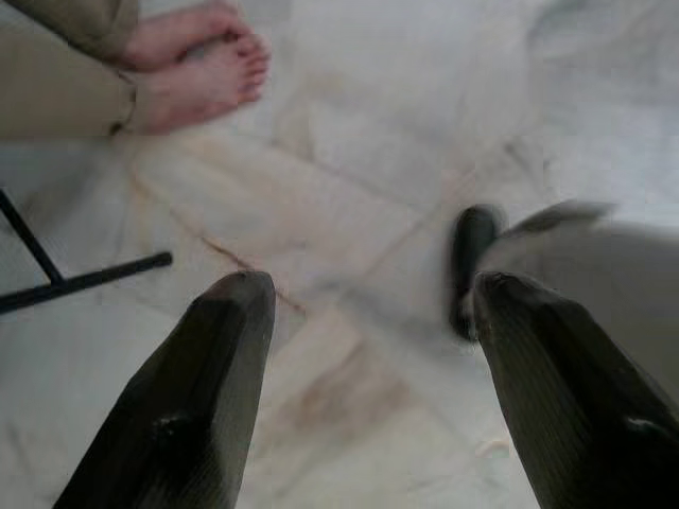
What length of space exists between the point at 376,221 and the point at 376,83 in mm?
205

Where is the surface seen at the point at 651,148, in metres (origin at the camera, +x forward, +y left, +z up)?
(0.604, -0.434, 0.153)

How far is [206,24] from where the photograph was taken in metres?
0.62

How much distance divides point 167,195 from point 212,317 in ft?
2.26

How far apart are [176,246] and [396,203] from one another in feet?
1.18

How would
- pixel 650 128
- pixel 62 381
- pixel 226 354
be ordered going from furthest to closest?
1. pixel 62 381
2. pixel 650 128
3. pixel 226 354

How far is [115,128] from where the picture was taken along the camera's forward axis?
57.0 centimetres

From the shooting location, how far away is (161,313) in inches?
28.16

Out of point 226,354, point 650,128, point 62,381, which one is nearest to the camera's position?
point 226,354

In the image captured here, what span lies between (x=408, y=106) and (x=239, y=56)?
26.8cm

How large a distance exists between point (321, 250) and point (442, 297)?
195mm

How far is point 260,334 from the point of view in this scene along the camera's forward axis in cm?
8.5

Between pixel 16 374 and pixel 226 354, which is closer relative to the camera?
pixel 226 354

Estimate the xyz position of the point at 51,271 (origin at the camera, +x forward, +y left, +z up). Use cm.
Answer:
(55.8, 38.2, -2.0)

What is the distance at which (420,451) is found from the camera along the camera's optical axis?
0.67m

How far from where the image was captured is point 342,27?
641mm

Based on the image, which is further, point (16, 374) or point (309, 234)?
point (16, 374)

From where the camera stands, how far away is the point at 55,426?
2.746 ft

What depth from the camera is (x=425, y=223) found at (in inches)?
25.25

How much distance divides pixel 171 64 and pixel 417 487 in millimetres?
748

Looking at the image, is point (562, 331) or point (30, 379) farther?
point (30, 379)

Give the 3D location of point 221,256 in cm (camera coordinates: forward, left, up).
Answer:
(68.7, 19.6, 0.1)

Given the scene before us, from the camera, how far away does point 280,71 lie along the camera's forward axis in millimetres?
657
